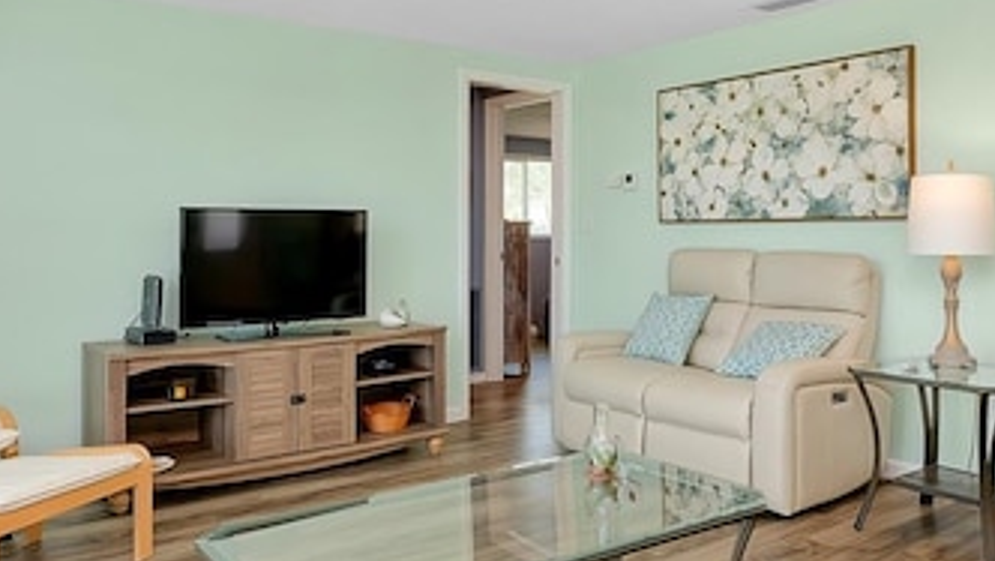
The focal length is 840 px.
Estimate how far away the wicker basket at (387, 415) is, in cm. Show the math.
Opposite edges: (360, 420), (414, 412)
Actual span ≈ 28.1 cm
Span in pixels = √((414 - 360)² + (420 - 412)²) = 55 px
Depth = focal length · actual span / span in pixels = 840 · 28.1 / 55 = 429.2 cm
